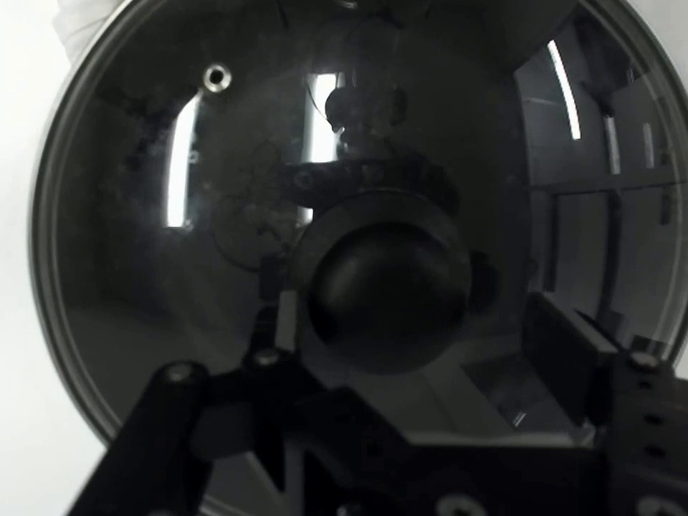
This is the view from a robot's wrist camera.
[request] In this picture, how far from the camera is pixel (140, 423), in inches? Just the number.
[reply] 3.8
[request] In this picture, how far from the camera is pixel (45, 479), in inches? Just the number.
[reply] 13.4
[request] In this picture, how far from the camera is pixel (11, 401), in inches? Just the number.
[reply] 12.9
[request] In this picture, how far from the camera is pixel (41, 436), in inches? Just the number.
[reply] 13.1
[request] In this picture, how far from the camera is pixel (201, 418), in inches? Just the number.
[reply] 4.0
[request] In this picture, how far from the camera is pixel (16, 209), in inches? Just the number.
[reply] 11.8
